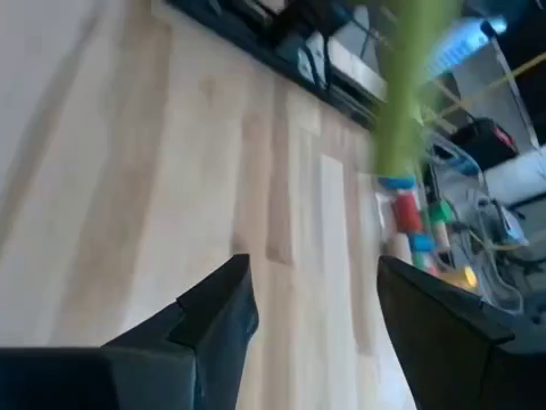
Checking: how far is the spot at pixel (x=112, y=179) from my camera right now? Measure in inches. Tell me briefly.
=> In this image, the depth of the spot at pixel (x=112, y=179) is roughly 12.9 in.
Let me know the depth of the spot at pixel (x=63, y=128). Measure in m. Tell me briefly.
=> From where the picture was taken, the spot at pixel (x=63, y=128) is about 0.317 m away.
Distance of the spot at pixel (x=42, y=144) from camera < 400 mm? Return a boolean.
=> True
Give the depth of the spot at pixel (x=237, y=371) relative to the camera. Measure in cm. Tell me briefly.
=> The spot at pixel (x=237, y=371) lies at roughly 8.5 cm from the camera.
